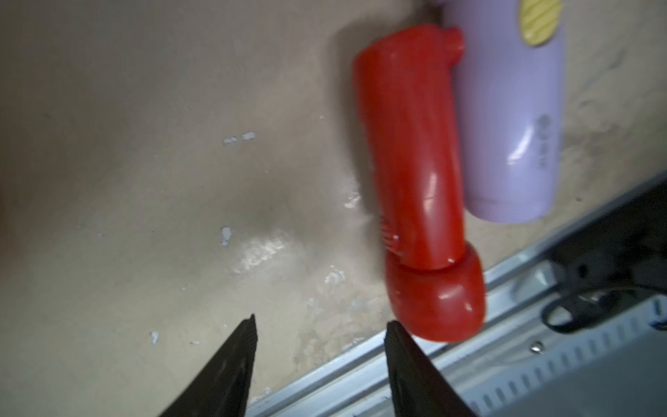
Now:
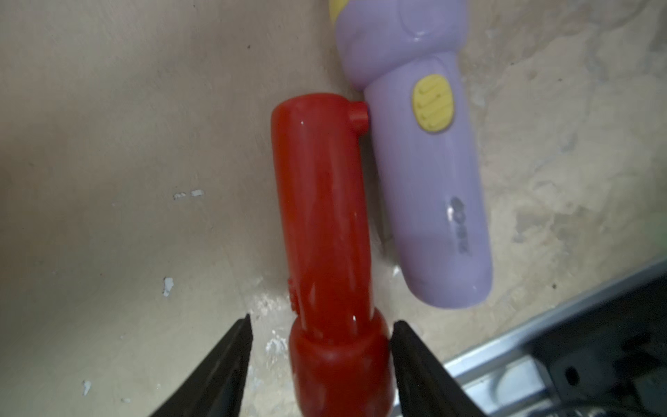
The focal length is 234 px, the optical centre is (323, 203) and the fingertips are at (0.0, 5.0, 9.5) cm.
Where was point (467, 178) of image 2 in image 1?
[559, 93]
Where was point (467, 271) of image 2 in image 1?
[540, 185]
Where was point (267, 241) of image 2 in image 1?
[325, 181]
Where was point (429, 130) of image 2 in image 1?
[531, 43]
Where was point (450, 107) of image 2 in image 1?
[556, 13]
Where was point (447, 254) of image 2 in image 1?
[526, 171]
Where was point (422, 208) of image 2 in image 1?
[510, 128]
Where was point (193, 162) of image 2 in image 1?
[242, 102]
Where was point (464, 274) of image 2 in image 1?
[537, 189]
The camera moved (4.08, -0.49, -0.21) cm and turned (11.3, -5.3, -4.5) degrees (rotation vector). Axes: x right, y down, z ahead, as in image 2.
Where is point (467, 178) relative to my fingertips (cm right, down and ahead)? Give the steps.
Match in image 1: (559, 93)
Lens distortion: small
Corrected for the turn = (559, 93) rotated by (-11.3, 5.3, 4.5) degrees = (596, 157)
Disparity in x = 596 - 467 = 129 px
Pixels from centre = 596 - 323 = 273 px
Depth = (focal length * move right - pixels from centre * move ahead) / disparity = (234 * 4.08 - 273 * (-0.21)) / 129 = (954.72 - (-57.33)) / 129 = 1012.05 / 129 = 7.8 cm
Right of the camera = (x - centre x) * depth / focal length = (467 - 323) * 7.8 / 234 = 4.8 cm
Down from the camera = (y - centre y) * depth / focal length = (178 - 203) * 7.8 / 234 = -0.8 cm
Offset = (right, down, depth) - fingertips = (4.8, -0.8, 7.8) - (0.0, 5.0, 9.5) = (4.8, -5.8, -1.7) cm
Between the fingers? no
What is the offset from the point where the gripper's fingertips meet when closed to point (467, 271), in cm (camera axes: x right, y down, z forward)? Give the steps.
Match in image 1: (540, 185)
Lens distortion: small
Corrected for the turn = (540, 185) rotated by (-11.3, 5.3, 4.5) degrees = (586, 252)
Disparity in x = 586 - 467 = 119 px
Pixels from centre = 586 - 323 = 263 px
Depth = (focal length * move right - pixels from centre * move ahead) / disparity = (234 * 4.08 - 263 * (-0.21)) / 119 = (954.72 - (-55.23)) / 119 = 1009.95 / 119 = 8.5 cm
Right of the camera: about 5.2 cm
Down from the camera: about 2.3 cm
Offset = (right, down, depth) - fingertips = (5.2, 2.3, 8.5) - (0.0, 5.0, 9.5) = (5.2, -2.7, -1.0) cm
Between the fingers? no
